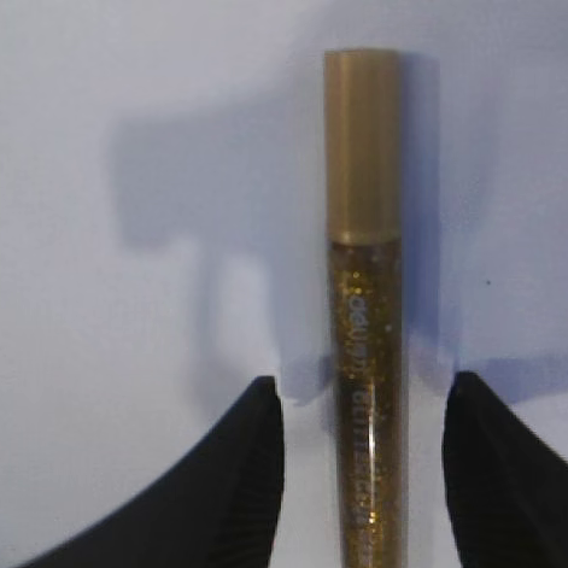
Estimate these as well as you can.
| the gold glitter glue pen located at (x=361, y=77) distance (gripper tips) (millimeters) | 61 |
